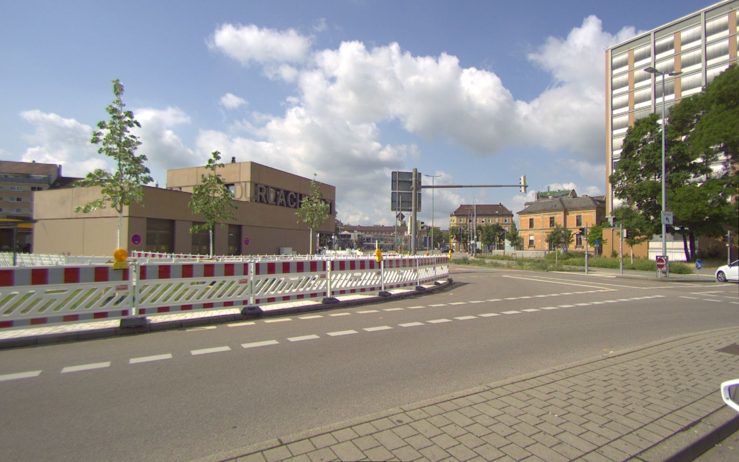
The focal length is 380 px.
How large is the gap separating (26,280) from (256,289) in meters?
7.00

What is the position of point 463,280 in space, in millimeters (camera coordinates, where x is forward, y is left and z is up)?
(16944, -4056, -1988)

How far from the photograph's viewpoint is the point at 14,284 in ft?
19.8

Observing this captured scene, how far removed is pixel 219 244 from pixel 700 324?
81.9ft

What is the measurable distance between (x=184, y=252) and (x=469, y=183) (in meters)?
17.1

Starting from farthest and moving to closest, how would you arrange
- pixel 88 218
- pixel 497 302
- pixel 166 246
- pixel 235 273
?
pixel 88 218 > pixel 166 246 > pixel 497 302 > pixel 235 273

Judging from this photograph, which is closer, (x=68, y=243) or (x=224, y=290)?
(x=224, y=290)

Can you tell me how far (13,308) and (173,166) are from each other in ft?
80.6

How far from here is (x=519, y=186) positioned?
25.7m

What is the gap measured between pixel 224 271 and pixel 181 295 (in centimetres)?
475

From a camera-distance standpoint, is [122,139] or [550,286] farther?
[550,286]

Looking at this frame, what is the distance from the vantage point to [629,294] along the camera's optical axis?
11.5 m

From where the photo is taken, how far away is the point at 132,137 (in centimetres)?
1106

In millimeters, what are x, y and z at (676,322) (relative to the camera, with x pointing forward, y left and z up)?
(7028, -5646, -1583)

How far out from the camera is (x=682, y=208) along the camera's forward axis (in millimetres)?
35822

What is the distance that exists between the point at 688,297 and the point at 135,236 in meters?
23.9

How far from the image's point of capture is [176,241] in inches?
897

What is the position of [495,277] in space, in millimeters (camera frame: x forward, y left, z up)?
(17894, -5845, -1982)

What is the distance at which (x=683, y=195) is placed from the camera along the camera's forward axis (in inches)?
1415

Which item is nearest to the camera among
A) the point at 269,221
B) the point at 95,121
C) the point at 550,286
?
the point at 95,121

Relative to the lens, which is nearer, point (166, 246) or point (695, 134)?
point (166, 246)

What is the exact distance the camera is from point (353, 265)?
10546 millimetres

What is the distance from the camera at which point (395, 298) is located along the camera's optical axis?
11099 millimetres
